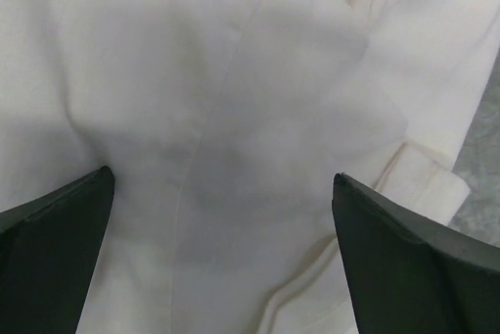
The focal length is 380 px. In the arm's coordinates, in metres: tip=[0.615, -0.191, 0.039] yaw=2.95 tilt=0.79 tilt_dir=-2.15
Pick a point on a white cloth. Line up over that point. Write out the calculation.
White cloth: pixel (216, 49)
Going straight down, the gripper lands at: (213, 173)
Gap right in the image: about 0.001 m
Gap up in the image: about 0.050 m
Image right, in the arm's axes = (cos(yaw), sin(yaw)) = (cos(2.95), sin(2.95)) = (-0.982, 0.190)
Image up, in the arm's axes = (-sin(yaw), cos(yaw)) = (-0.190, -0.982)
Move = gap right * image right + gap up * image up = 0.001 * (-0.982, 0.190) + 0.050 * (-0.190, -0.982) = (-0.010, -0.049) m
New position = tip + move = (0.615, -0.191) + (-0.010, -0.049) = (0.605, -0.240) m
Distance to move = sqrt((-0.010)^2 + (-0.049)^2) = 0.050 m
Already lined up (within 0.02 m)? 0.050 >= 0.02, so no
